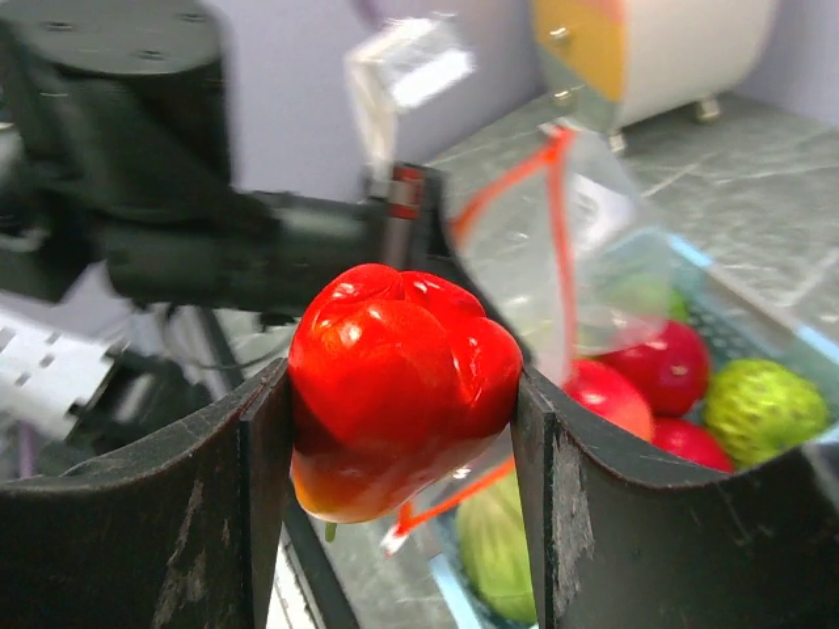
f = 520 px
Operator: What's the depth of the red fruit at column 393, row 387 in this frame (cm)?
Robot: 11.6 centimetres
Operator: Do you know how wide the red fruit at column 393, row 387 is (cm)?
Robot: 5.6 centimetres
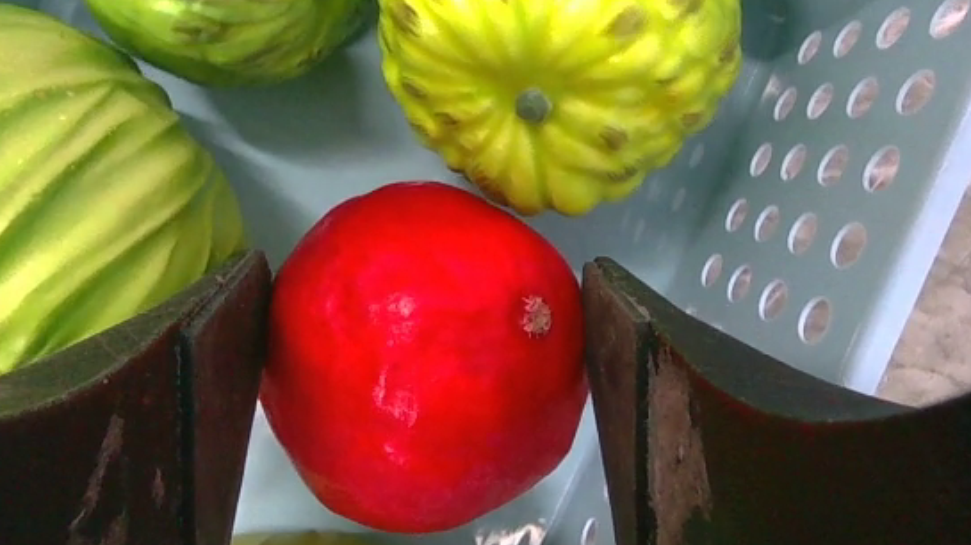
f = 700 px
Operator: What's the depth of the basket at column 872, row 120 in this frame (cm)?
Robot: 13.2 centimetres
